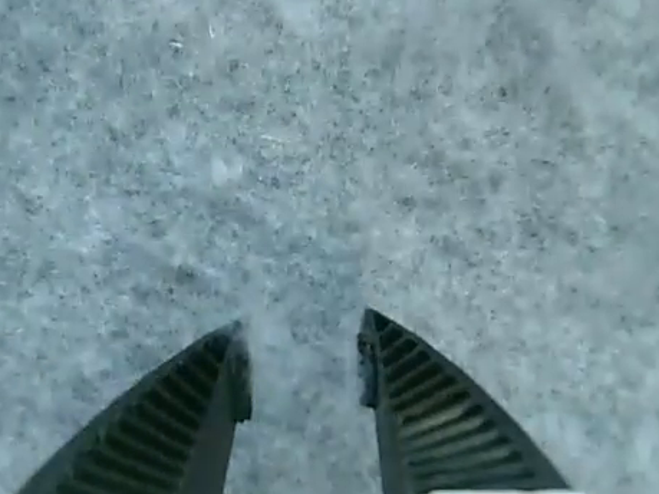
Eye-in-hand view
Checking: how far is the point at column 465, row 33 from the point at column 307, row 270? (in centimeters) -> ~5.8 cm
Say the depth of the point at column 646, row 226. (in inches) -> ~5.2 in
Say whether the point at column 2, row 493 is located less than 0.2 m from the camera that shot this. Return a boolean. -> true
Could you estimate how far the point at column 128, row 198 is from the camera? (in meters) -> ~0.131 m
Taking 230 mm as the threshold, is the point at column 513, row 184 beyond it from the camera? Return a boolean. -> false
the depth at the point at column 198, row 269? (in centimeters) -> ~13.1 cm
